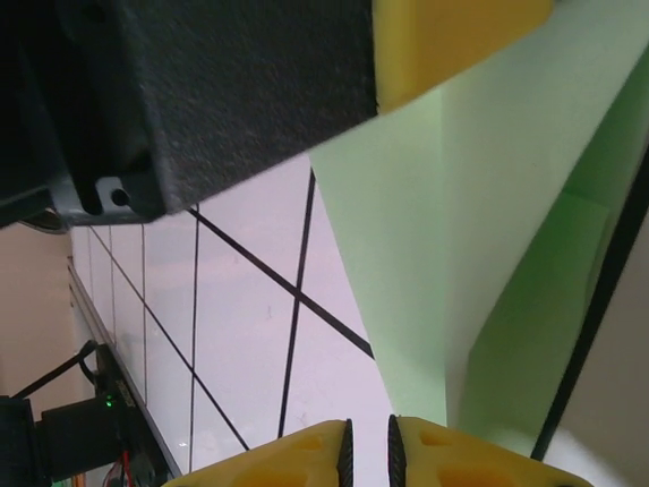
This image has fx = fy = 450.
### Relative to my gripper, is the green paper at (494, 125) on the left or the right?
right

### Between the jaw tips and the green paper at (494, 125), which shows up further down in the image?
the jaw tips

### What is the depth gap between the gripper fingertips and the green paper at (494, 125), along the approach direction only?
1.3in

